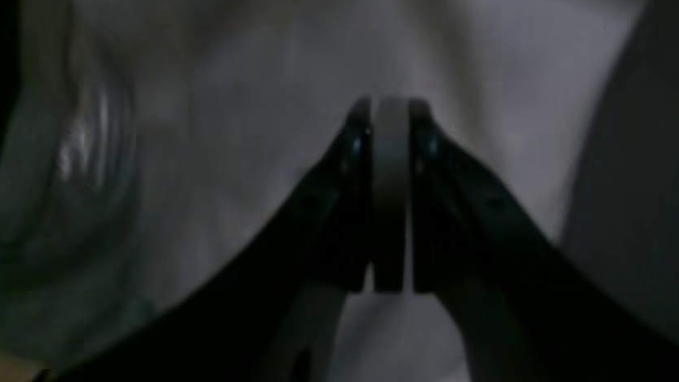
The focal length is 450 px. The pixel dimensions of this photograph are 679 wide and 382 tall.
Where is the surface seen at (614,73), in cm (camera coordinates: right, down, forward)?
(12.4, -5.3, 18.6)

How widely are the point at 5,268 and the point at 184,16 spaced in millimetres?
158

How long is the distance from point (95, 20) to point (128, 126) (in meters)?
0.051

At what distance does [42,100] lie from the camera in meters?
0.231

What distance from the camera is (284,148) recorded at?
0.217m

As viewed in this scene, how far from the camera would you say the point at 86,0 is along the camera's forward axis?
21.9 centimetres

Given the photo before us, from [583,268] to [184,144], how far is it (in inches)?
7.85

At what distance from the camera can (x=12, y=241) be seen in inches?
9.71

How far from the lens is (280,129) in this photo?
0.707 feet

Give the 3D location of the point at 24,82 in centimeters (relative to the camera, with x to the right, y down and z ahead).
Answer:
(-14.8, -5.2, 23.0)

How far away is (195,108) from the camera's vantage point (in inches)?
8.66

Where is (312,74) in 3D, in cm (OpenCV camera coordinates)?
(-1.2, -5.4, 20.8)

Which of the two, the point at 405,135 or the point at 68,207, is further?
the point at 68,207

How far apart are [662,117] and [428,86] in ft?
0.355

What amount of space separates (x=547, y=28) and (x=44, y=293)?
278 millimetres

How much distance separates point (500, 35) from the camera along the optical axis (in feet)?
0.627

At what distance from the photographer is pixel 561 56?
0.188 meters

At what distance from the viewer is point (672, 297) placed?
0.644 ft

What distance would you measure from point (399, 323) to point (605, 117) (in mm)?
135

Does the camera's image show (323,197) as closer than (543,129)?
Yes

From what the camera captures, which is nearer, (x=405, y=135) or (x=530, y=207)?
(x=405, y=135)
